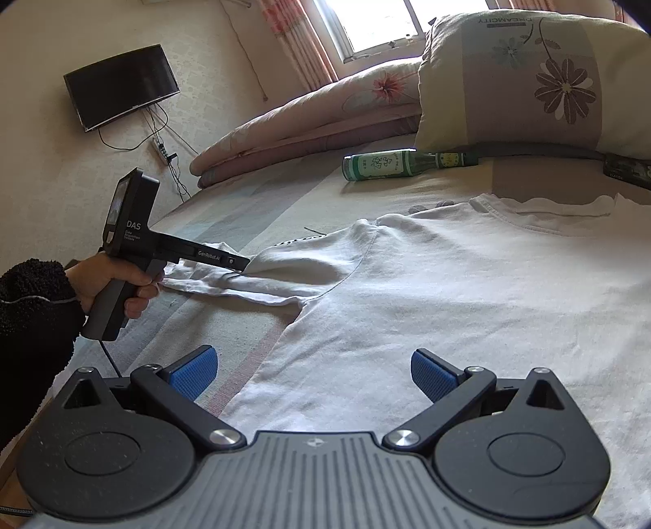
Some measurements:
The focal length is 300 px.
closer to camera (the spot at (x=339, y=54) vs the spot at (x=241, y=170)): The spot at (x=241, y=170)
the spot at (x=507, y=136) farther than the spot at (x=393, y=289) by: 121 millimeters
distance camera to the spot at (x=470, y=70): 359 millimeters
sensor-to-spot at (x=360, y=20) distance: 1885 millimeters
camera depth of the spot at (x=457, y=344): 182 millimeters
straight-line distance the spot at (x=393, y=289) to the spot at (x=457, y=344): 84 millimeters
